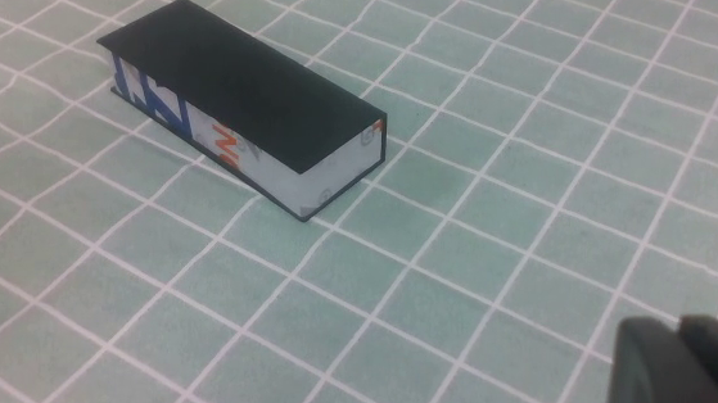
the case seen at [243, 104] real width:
76 mm
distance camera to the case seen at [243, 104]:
434 mm
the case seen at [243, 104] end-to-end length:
173 mm
